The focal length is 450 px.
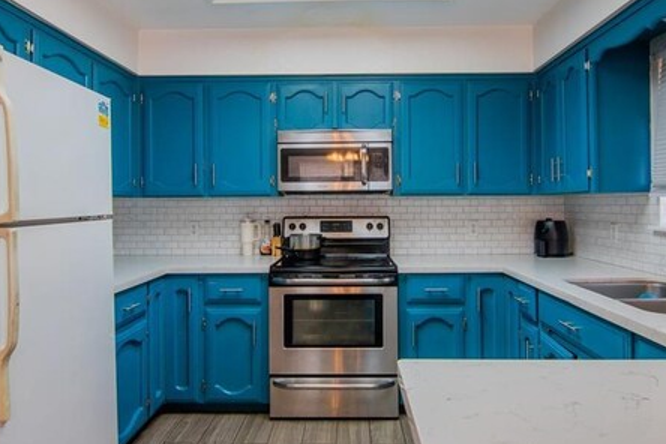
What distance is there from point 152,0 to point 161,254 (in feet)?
5.71

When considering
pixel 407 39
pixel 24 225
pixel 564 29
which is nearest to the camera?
pixel 24 225

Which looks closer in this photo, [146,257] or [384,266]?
[384,266]

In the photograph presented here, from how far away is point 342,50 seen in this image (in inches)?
118

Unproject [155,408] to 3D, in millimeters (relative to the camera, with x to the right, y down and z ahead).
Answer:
(-1045, 1096, 2754)

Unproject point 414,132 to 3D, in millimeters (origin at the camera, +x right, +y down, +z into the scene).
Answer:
(565, -617, 3021)

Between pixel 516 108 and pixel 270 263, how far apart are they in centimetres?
197

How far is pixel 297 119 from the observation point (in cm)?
305

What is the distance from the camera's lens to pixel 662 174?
228 centimetres

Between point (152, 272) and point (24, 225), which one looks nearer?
point (24, 225)

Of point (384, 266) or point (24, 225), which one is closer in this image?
point (24, 225)

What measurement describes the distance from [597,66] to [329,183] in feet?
5.57

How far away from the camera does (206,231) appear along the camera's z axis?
3.38 m

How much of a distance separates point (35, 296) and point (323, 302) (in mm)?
1614

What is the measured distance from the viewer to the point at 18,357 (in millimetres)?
1364

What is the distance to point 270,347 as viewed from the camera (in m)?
2.79

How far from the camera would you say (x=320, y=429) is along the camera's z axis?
267 centimetres

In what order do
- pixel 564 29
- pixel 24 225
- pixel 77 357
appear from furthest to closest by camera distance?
pixel 564 29 → pixel 77 357 → pixel 24 225

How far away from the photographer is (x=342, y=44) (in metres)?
3.00

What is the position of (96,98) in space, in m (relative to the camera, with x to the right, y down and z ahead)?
(-0.91, -0.48, 1.74)

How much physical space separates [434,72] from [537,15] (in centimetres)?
73

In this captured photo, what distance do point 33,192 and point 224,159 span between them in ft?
5.67

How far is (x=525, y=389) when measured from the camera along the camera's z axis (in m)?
0.95
